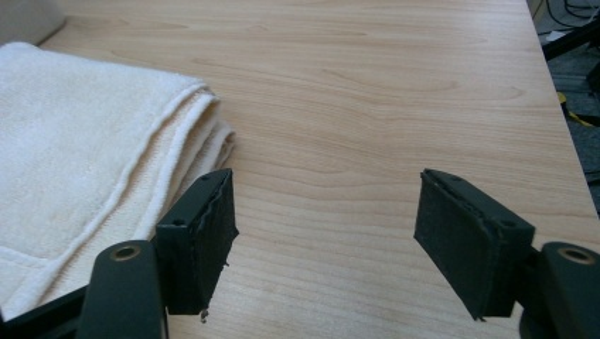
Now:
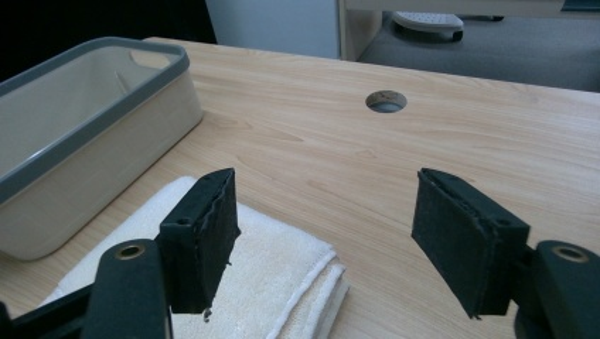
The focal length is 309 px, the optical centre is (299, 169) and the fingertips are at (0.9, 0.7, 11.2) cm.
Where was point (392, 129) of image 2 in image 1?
[284, 4]
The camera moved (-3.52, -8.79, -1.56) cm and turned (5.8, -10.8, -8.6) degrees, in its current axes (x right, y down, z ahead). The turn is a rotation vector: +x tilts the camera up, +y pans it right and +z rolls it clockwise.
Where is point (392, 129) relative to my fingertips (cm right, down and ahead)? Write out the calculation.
In image 1: (284, 4)
Lens distortion: small
With the camera's turn undone = (284, 4) rotated by (-5.8, 10.8, 8.6) degrees = (364, 44)
Parallax in y = 44 - 129 = -85 px
Pixels from centre = 44 - 169 = -125 px
Depth = (focal length * move down - pixels from centre * move ahead) / parallax = (309 * (-8.79) - (-125) * (-1.56)) / (-85) = (-2716.11 - 195) / (-85) = -2911.11 / (-85) = 34.2 cm
Right of the camera = (x - centre x) * depth / focal length = (392 - 299) * 34.2 / 309 = 10.3 cm
Down from the camera = (y - centre y) * depth / focal length = (129 - 169) * 34.2 / 309 = -4.4 cm
Offset = (right, down, depth) - fingertips = (10.3, -4.4, 34.2) - (0.9, 0.7, 11.2) = (9.4, -5.1, 23.0) cm
Between the fingers? no
